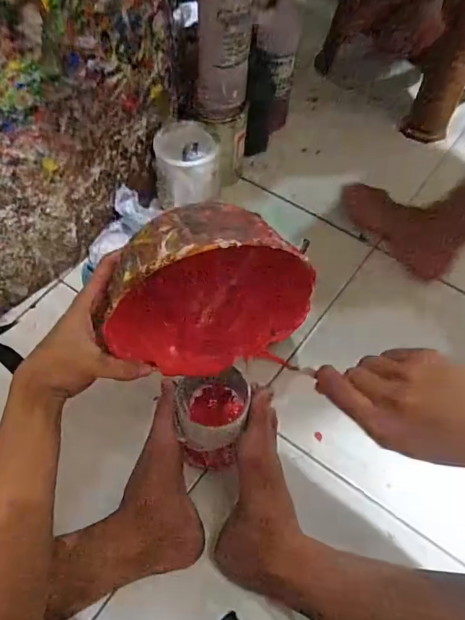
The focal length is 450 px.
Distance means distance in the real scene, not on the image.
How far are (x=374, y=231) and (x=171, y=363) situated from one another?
0.56m

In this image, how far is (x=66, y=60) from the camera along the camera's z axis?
539 mm

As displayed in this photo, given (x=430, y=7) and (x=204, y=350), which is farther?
(x=430, y=7)

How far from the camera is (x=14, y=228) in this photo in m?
0.62

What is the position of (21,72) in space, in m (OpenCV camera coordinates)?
(-0.236, -0.263, 0.498)

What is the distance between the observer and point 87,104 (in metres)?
0.60

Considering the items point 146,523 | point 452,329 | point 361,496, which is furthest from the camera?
point 452,329

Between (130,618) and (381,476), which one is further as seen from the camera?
(381,476)

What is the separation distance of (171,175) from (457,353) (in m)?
0.58

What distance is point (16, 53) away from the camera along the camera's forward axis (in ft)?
1.59

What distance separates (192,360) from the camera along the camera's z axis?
0.42m

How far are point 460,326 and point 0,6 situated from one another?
0.79 metres

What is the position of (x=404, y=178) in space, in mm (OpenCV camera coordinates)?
(352, -268, 978)

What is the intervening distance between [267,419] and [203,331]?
0.13 meters

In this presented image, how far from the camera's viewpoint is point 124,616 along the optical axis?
0.50m

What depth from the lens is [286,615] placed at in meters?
0.51

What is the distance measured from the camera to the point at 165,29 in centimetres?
65.5

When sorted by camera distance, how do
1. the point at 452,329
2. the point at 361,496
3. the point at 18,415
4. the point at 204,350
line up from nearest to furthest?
the point at 18,415
the point at 204,350
the point at 361,496
the point at 452,329

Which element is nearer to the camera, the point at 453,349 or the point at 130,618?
the point at 130,618

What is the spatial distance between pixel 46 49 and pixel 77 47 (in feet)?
0.15

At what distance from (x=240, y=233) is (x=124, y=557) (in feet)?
1.20

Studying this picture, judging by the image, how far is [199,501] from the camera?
578 millimetres

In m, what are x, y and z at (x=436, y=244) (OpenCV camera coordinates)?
(0.340, -0.107, 0.792)
